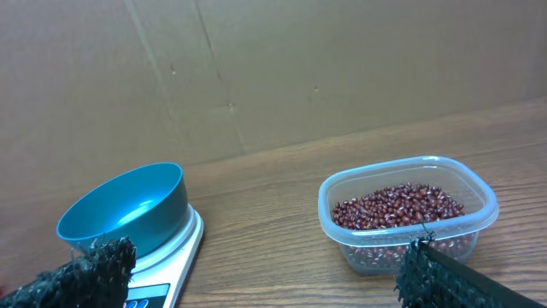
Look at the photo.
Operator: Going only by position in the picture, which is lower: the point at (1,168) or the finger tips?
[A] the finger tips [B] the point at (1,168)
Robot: A
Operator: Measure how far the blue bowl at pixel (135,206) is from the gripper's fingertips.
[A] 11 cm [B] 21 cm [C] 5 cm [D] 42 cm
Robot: D
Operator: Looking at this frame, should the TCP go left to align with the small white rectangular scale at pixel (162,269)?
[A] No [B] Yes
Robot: B
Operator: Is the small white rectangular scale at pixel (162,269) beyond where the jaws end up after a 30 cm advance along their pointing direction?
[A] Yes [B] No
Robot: B
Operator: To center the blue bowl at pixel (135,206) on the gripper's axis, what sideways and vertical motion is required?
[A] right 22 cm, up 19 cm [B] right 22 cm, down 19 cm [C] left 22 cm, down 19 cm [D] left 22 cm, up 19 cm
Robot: C
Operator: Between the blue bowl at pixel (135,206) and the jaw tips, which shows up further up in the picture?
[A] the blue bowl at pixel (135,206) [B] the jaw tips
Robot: A
